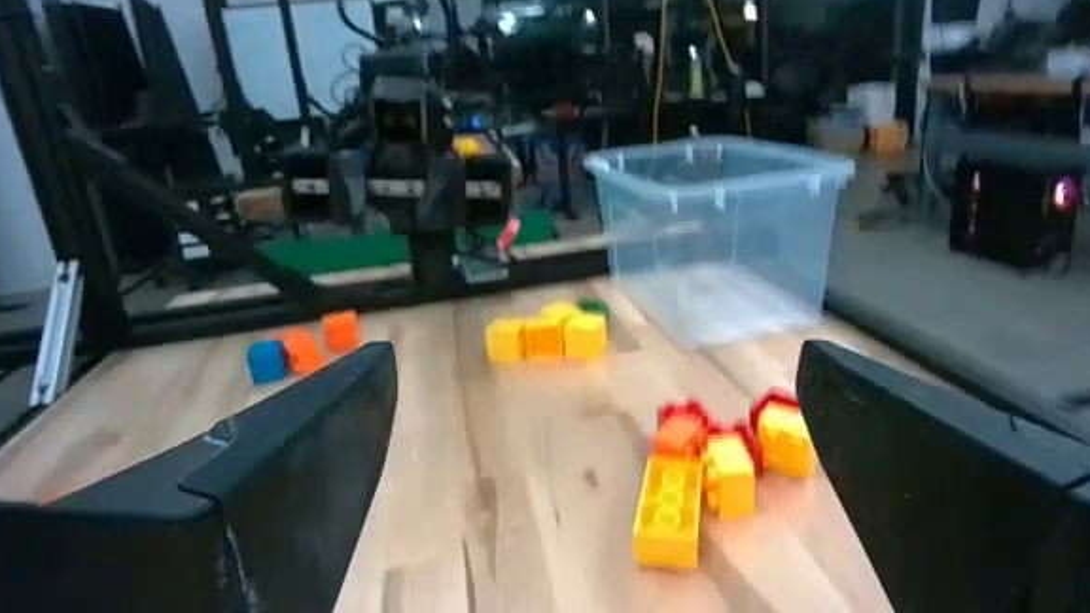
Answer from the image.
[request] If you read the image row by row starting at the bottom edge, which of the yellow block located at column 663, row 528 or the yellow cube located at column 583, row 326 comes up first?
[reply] The yellow block
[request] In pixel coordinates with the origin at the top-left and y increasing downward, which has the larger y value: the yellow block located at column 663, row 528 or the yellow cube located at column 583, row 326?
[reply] The yellow block
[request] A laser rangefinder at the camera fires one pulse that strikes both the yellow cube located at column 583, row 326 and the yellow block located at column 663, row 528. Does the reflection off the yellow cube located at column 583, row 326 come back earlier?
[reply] No
